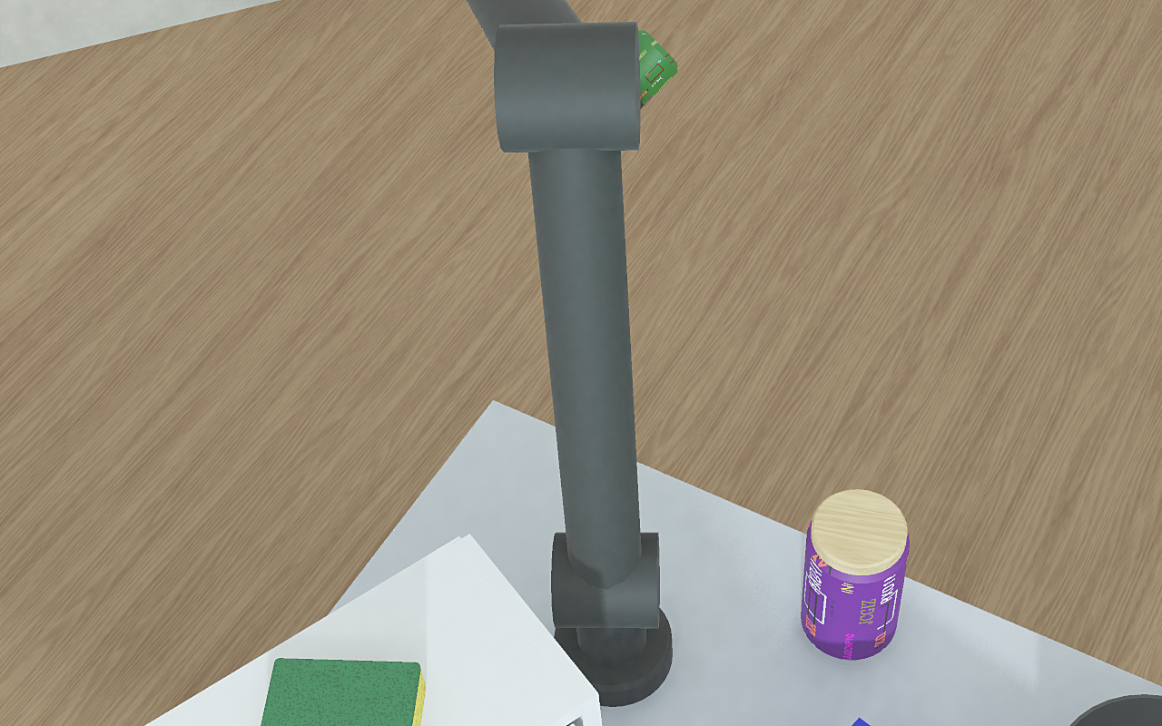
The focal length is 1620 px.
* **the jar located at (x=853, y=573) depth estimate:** 1.33 m
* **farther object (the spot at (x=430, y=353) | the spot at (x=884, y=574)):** the spot at (x=430, y=353)
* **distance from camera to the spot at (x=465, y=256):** 2.95 m
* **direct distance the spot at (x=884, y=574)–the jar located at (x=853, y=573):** 0.03 m
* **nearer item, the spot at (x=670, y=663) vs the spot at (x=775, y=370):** the spot at (x=670, y=663)
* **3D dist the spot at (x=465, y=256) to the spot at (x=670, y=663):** 1.61 m
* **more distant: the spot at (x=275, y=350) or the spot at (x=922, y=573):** the spot at (x=275, y=350)
